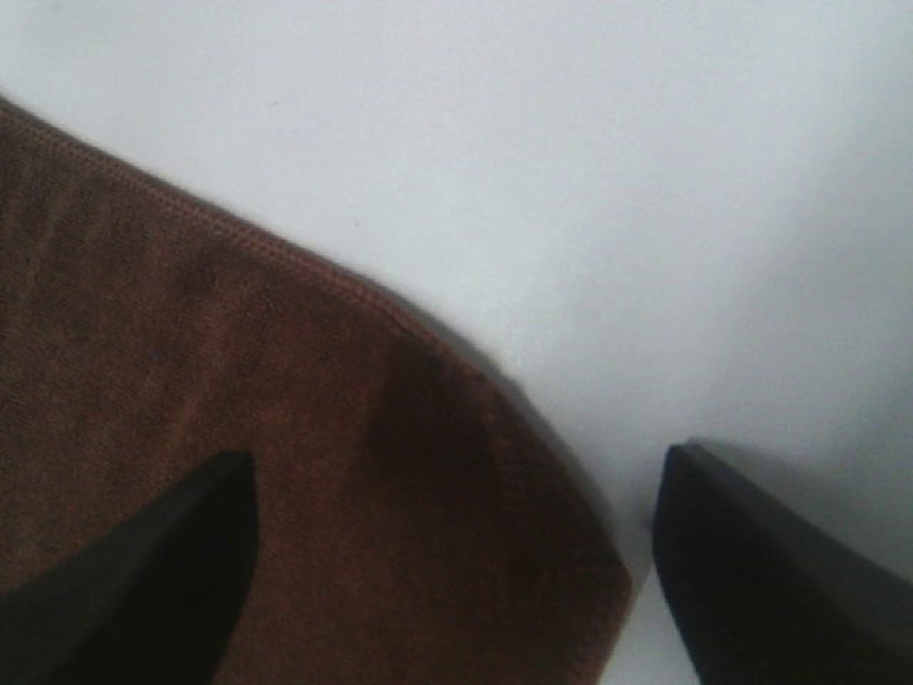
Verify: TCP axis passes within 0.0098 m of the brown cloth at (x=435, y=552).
Nope

